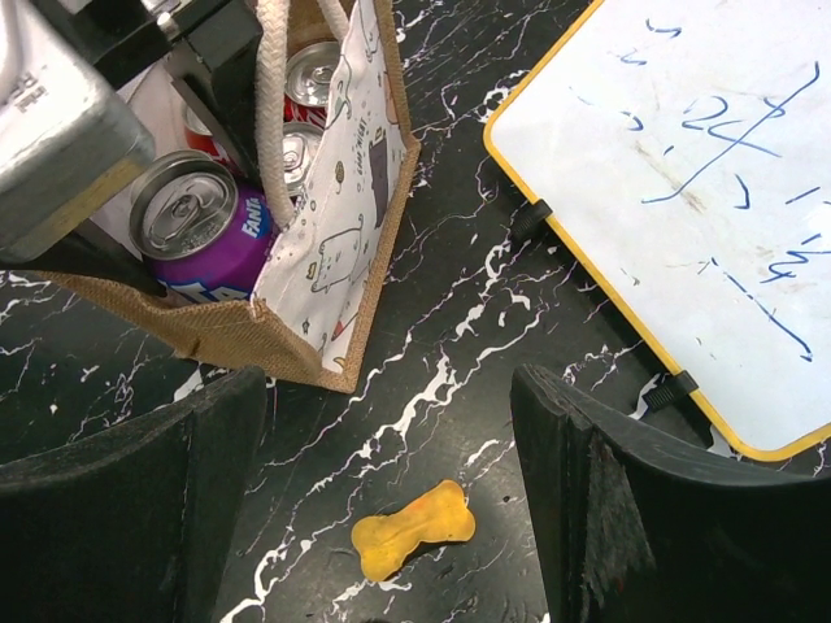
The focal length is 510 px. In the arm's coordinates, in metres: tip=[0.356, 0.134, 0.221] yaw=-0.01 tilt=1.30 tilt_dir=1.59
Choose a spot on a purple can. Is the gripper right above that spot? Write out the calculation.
Purple can: at (203, 232)
Going straight down, the gripper lands at: (431, 468)
Offset right in the picture: about -0.089 m
Offset up in the picture: about 0.080 m
Picture right, in the arm's axes = (cos(yaw), sin(yaw)) = (cos(-0.01), sin(-0.01)) = (1.000, -0.010)
Picture up, in the arm's axes = (-sin(yaw), cos(yaw)) = (0.010, 1.000)
Move = offset right * picture right + offset up * picture up = -0.089 * (1.000, -0.010) + 0.080 * (0.010, 1.000) = (-0.088, 0.081) m
Goal = tip + move = (0.356, 0.134) + (-0.088, 0.081) = (0.268, 0.215) m
Length of the move = sqrt((-0.088)^2 + 0.081^2) = 0.120 m
Lined up (within 0.02 m)? 0.120 >= 0.02, so no
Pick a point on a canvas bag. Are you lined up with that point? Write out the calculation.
Canvas bag: at (301, 330)
Going straight down, the gripper lands at: (431, 468)
Offset right in the picture: about -0.065 m
Offset up in the picture: about 0.063 m
Picture right, in the arm's axes = (cos(yaw), sin(yaw)) = (cos(-0.01), sin(-0.01)) = (1.000, -0.010)
Picture up, in the arm's axes = (-sin(yaw), cos(yaw)) = (0.010, 1.000)
Move = offset right * picture right + offset up * picture up = -0.065 * (1.000, -0.010) + 0.063 * (0.010, 1.000) = (-0.064, 0.064) m
Goal = tip + move = (0.356, 0.134) + (-0.064, 0.064) = (0.292, 0.198) m
Length of the move = sqrt((-0.064)^2 + 0.064^2) = 0.091 m
Lined up (within 0.02 m)? 0.091 >= 0.02, so no
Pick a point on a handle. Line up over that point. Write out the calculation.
Handle: at (269, 90)
Going straight down, the gripper lands at: (431, 468)
Offset right in the picture: about -0.043 m
Offset up in the picture: about 0.104 m
Picture right, in the arm's axes = (cos(yaw), sin(yaw)) = (cos(-0.01), sin(-0.01)) = (1.000, -0.010)
Picture up, in the arm's axes = (-sin(yaw), cos(yaw)) = (0.010, 1.000)
Move = offset right * picture right + offset up * picture up = -0.043 * (1.000, -0.010) + 0.104 * (0.010, 1.000) = (-0.042, 0.104) m
Goal = tip + move = (0.356, 0.134) + (-0.042, 0.104) = (0.314, 0.238) m
Length of the move = sqrt((-0.042)^2 + 0.104^2) = 0.112 m
Already lined up (within 0.02 m)? 0.112 >= 0.02, so no
